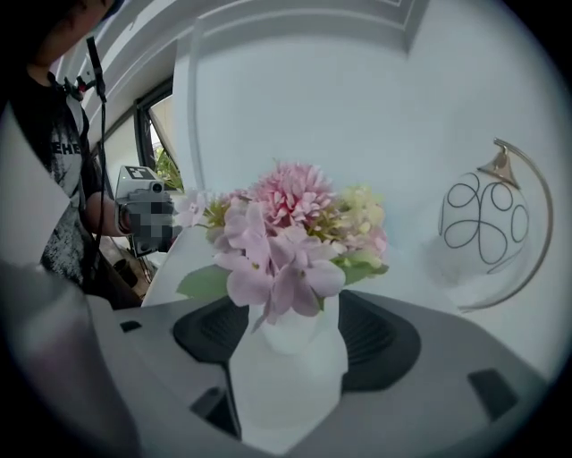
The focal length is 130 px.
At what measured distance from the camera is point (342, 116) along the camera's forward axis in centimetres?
40.1

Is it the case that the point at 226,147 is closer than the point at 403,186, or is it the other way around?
the point at 403,186

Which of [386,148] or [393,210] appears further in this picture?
[393,210]

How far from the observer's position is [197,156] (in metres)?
0.553

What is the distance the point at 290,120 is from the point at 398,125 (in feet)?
1.392

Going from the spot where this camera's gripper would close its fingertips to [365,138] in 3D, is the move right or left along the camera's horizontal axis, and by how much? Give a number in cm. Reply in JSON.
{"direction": "right", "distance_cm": 29.9}

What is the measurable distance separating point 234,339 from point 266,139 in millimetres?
602

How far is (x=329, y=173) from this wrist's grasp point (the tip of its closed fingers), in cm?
52.3

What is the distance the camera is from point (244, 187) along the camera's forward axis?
0.615 m

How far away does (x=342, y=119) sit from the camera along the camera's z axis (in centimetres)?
40.6

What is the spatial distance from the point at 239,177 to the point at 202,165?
22.1cm

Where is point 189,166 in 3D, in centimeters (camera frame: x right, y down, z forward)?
(-50.0, -29.8, 56.0)

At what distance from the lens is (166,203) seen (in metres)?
0.198

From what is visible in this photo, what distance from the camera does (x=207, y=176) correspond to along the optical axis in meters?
0.614

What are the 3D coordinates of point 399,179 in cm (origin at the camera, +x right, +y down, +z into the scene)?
(46.0, -19.2, 44.9)

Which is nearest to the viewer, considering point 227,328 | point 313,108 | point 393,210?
point 227,328

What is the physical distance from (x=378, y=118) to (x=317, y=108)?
0.235 metres

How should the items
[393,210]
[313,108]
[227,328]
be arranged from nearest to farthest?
[227,328], [313,108], [393,210]

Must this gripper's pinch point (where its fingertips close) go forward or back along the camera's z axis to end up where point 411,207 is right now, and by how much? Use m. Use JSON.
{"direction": "forward", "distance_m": 0.301}

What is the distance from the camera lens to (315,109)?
405mm

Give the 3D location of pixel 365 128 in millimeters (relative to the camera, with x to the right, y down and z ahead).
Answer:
(292, -369, 404)

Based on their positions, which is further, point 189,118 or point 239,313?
point 189,118

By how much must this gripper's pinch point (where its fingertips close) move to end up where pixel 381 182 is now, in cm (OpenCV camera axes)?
(39.9, -23.5, 38.7)

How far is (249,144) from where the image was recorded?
1.677 ft

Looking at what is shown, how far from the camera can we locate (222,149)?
0.535m

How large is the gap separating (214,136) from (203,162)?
14.4 cm

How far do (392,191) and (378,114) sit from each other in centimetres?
32.2
